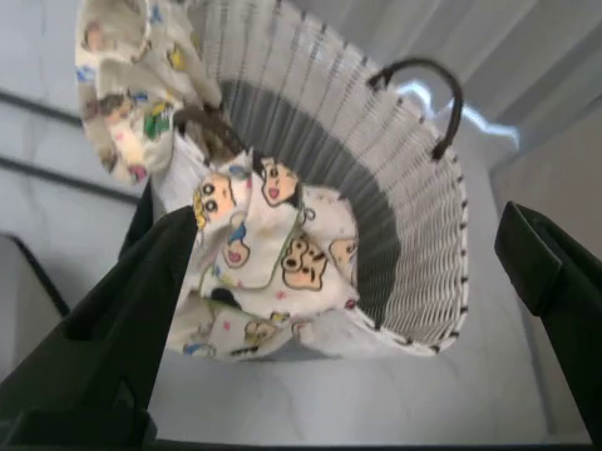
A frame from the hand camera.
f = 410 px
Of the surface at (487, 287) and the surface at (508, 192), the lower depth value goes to the surface at (487, 287).
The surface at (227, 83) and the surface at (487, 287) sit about 0.846 m from each other.
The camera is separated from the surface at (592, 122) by 1.075 m.
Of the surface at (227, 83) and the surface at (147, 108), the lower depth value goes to the surface at (147, 108).
